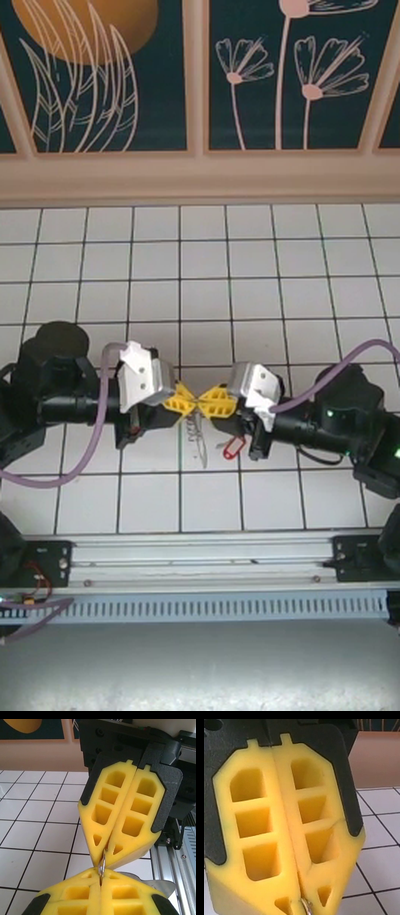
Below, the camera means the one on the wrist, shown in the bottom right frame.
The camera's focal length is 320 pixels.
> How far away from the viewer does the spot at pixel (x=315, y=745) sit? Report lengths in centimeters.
10.6 cm
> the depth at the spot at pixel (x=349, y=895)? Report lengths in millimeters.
469 mm
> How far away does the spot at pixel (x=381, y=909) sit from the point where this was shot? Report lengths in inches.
17.7 in
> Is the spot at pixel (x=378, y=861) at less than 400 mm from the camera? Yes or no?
no
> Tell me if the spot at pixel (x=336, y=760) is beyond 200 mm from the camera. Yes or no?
no
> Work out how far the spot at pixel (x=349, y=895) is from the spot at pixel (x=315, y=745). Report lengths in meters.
0.395 m
